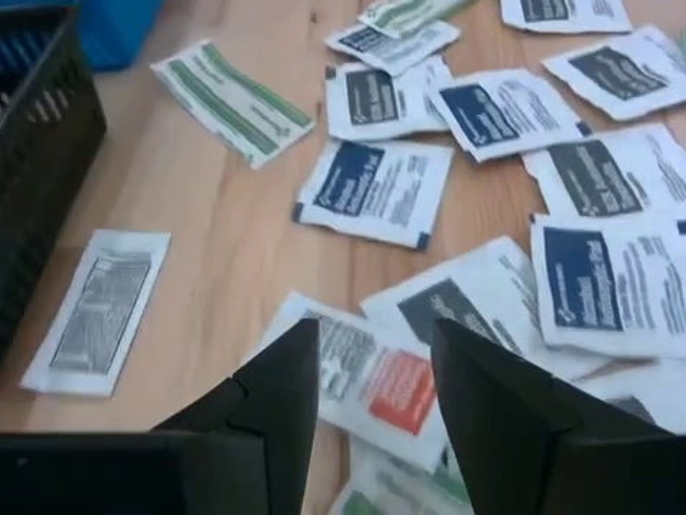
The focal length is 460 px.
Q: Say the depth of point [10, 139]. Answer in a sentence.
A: Point [10, 139] sits 142 millimetres from the camera.
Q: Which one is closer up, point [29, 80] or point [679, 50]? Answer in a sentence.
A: Comparing how far point [29, 80] and point [679, 50] are from the camera, the nearer is point [29, 80].
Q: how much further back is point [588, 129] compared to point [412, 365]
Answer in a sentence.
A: Subtracting the depth of point [412, 365] from that of point [588, 129] gives 44 millimetres.
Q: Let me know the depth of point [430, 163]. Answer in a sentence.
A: From where the picture was taken, point [430, 163] is about 181 millimetres away.
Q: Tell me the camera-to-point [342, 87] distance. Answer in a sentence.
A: From the viewpoint of this photo, point [342, 87] is 210 millimetres away.
